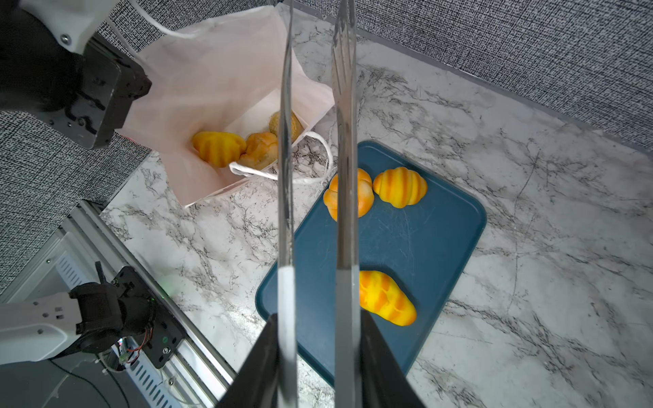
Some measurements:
the blue tray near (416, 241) lateral position vs fingertips ... Right: 0.174 m.
the blue tray forward offset from fingertips along the gripper's axis ... 0.275 m.
